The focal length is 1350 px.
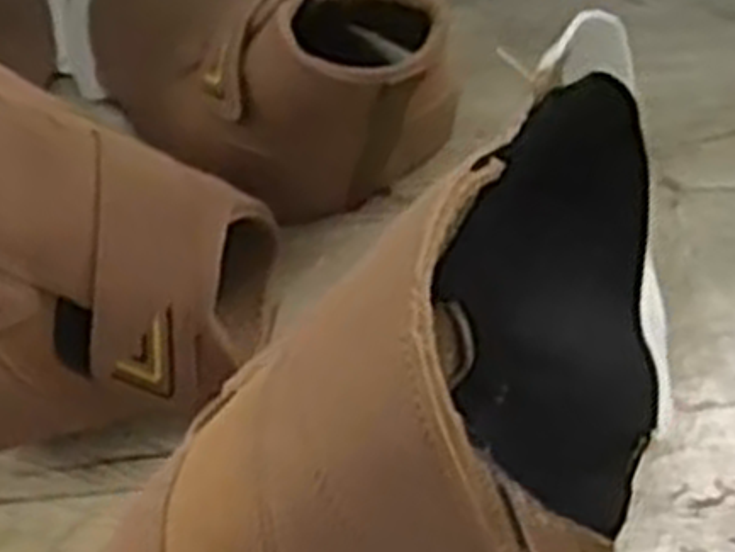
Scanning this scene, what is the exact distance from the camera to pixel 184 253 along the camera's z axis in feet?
1.855

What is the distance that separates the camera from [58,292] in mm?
547

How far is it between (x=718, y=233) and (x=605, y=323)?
233 millimetres

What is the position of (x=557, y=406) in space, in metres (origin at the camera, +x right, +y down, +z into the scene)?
(0.065, 0.045, 0.472)

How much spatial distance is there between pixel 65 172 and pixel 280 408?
0.803 feet

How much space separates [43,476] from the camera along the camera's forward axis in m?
0.582

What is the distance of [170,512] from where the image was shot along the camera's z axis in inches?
13.92

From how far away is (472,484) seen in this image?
32.6 centimetres

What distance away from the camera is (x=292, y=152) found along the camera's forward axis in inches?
25.23

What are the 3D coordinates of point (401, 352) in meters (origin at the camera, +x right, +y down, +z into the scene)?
(0.008, 0.018, 0.326)

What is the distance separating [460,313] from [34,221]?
18.9cm

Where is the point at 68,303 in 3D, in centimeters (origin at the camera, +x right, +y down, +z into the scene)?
(-12.3, 1.1, 54.9)

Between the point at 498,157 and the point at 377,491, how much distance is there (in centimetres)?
10.1

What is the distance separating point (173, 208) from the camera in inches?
22.48

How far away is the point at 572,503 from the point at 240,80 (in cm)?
27.3

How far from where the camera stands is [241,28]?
0.652 meters

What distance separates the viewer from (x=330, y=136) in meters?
0.634
